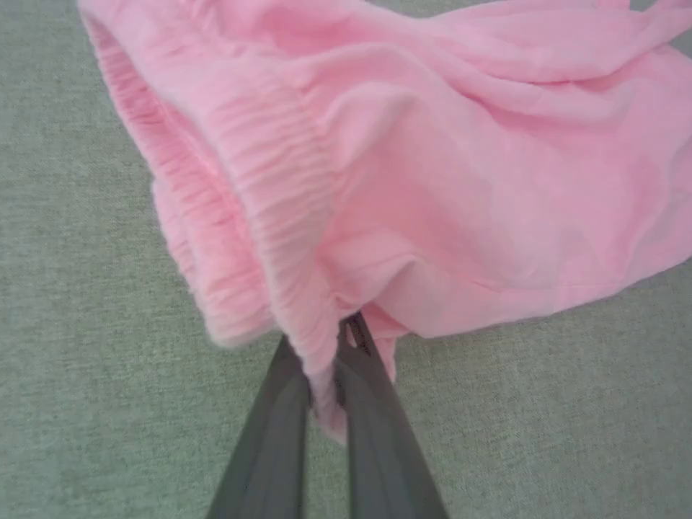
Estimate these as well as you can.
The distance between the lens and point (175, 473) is 11cm.
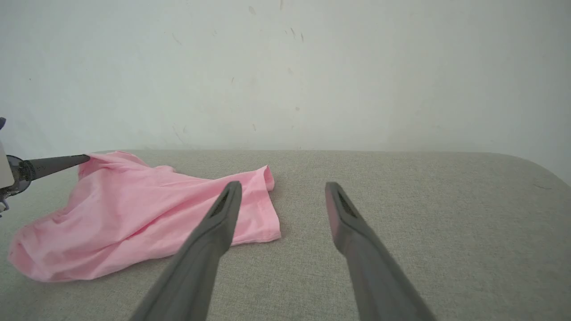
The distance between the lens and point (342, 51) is 43cm.
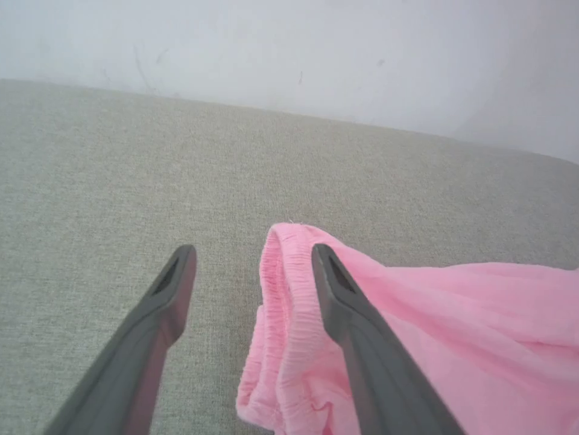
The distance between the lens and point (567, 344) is 21cm.
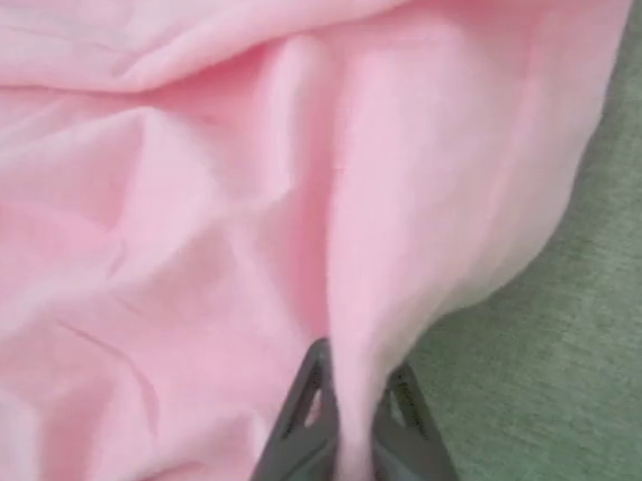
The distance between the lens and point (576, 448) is 9cm.
